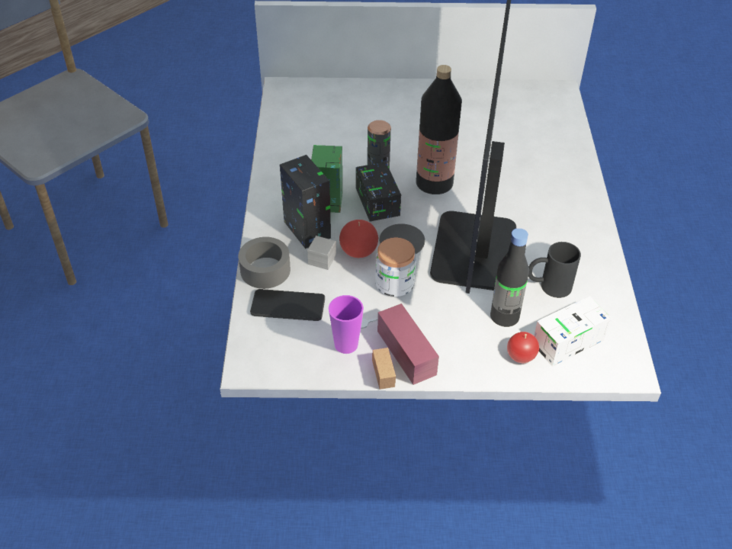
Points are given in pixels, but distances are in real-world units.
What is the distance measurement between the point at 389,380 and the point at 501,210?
565 millimetres

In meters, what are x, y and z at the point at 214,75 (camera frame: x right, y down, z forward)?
(-0.637, -0.839, 3.792)

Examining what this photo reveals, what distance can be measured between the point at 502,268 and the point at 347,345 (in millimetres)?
331

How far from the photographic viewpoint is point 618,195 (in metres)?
3.29

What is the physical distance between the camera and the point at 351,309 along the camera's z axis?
5.688 feet

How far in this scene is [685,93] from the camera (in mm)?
3732

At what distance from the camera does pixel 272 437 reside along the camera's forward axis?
8.418 ft

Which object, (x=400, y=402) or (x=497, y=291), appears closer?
(x=497, y=291)

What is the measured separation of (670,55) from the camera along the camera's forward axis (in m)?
3.93

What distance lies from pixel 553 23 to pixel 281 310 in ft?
3.48

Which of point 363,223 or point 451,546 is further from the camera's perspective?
point 451,546

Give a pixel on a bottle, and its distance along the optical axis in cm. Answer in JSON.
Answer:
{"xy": [511, 282], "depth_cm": 171.2}

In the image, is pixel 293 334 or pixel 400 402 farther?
pixel 400 402

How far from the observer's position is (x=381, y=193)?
1982 mm

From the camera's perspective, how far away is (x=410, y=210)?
204.0cm

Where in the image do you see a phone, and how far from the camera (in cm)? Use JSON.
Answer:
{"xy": [287, 305], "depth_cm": 183.0}

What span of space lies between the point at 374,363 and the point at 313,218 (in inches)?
14.29

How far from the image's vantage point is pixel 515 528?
2378 millimetres

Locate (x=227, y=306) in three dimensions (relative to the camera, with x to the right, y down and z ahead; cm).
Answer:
(-44.6, 10.2, 290.5)
